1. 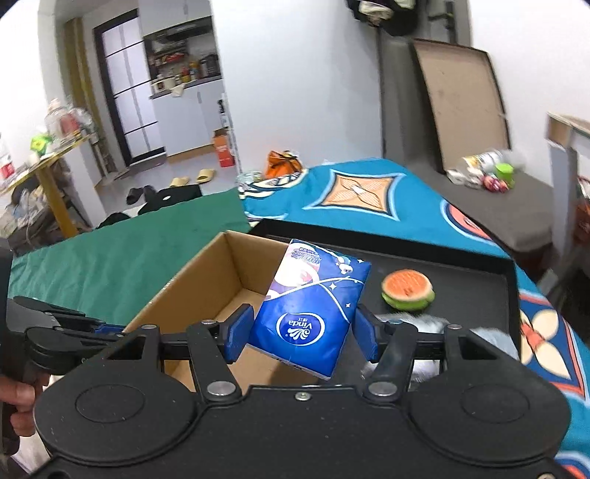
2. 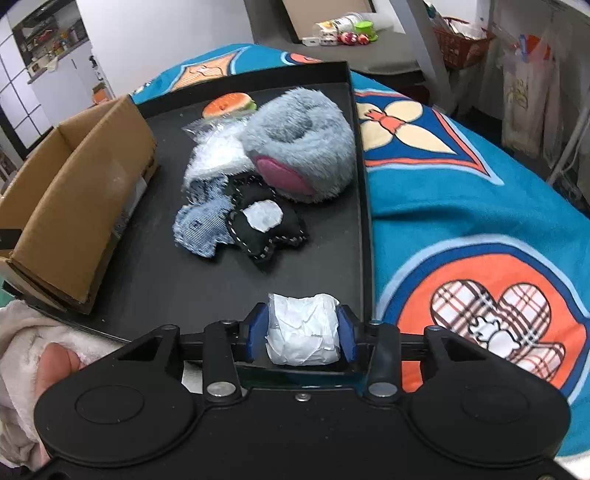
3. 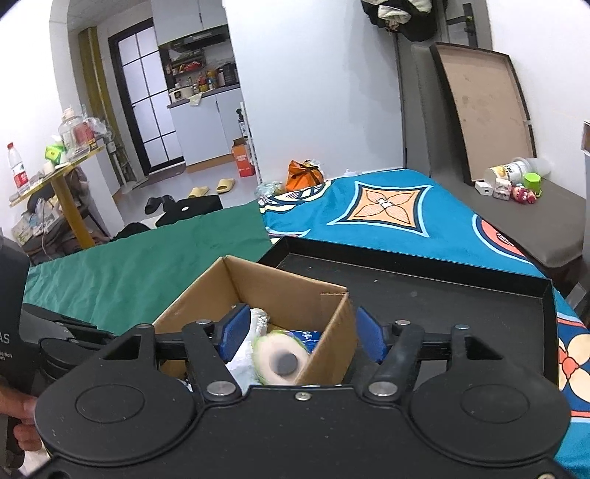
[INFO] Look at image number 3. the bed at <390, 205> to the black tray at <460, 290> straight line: 0.262 meters
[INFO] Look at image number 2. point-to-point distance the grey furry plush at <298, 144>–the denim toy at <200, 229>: 0.095 meters
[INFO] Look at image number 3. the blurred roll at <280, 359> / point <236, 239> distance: 0.364 meters
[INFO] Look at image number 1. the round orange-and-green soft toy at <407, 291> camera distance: 0.304 meters
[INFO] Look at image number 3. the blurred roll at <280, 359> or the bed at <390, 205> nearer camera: the blurred roll
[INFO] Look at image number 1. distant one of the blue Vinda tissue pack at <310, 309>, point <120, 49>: point <120, 49>
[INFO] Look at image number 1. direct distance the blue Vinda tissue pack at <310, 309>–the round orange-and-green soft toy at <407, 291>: 0.221 meters
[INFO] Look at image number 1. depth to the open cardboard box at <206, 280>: 0.315 meters
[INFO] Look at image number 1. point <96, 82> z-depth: 2.129 meters
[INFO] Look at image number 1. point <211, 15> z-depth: 1.888 meters
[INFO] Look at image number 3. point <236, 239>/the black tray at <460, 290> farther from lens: point <236, 239>
